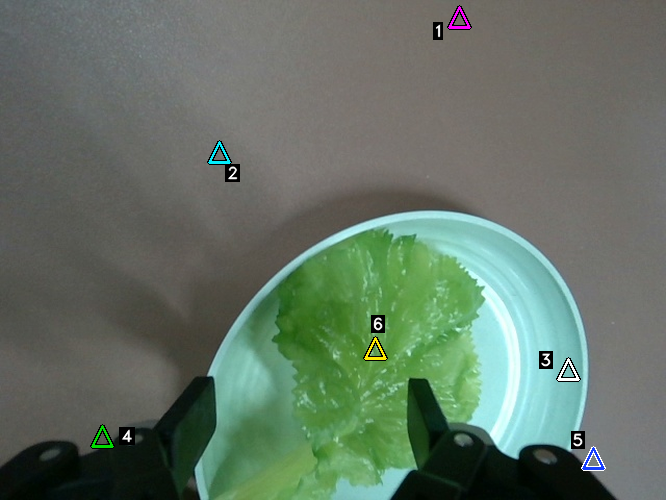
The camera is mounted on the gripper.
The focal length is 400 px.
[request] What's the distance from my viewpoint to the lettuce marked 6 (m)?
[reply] 0.172 m
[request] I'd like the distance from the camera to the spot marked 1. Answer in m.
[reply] 0.183 m
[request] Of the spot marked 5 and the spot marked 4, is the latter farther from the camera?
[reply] no
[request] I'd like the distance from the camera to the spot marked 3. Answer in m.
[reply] 0.209 m
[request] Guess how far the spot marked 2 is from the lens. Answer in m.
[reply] 0.165 m
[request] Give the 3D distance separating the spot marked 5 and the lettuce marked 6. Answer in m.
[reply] 0.195 m
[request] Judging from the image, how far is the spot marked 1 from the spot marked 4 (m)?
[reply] 0.244 m
